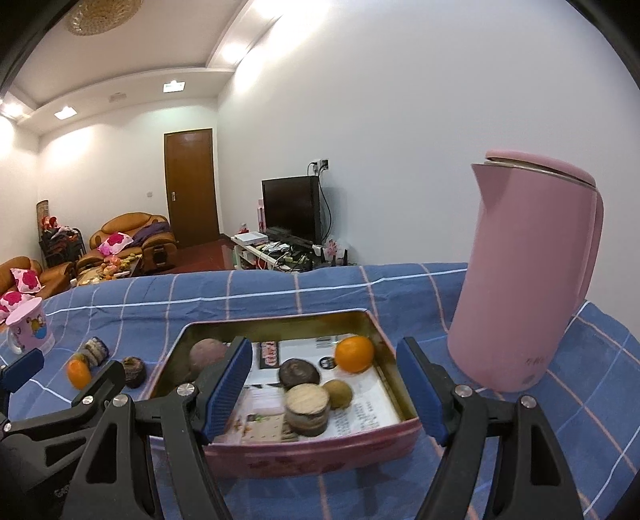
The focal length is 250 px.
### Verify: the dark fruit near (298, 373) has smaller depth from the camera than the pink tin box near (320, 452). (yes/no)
No.

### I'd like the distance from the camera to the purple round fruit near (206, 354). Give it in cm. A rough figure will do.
Depth: 19 cm.

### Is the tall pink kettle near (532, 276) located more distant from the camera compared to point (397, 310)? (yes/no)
No.

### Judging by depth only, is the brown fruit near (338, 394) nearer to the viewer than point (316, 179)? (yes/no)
Yes.

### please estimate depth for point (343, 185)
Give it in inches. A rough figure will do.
It's roughly 58 in from the lens.

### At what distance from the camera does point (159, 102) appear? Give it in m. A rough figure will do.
2.73 m, roughly.

